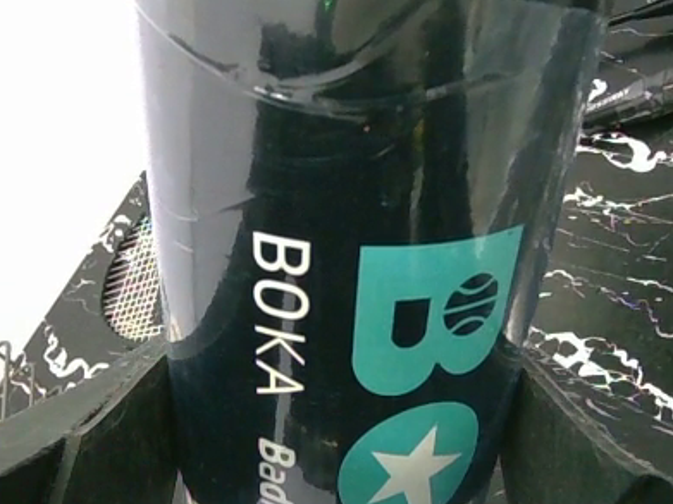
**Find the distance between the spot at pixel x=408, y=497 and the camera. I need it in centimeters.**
10.8 cm

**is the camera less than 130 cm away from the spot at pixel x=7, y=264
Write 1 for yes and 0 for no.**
1

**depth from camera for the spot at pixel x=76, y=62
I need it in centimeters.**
67.1 cm

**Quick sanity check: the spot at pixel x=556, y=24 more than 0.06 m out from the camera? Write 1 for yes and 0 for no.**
1

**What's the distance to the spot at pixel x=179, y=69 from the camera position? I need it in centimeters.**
8.2 cm

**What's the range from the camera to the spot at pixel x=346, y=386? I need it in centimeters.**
9.4 cm

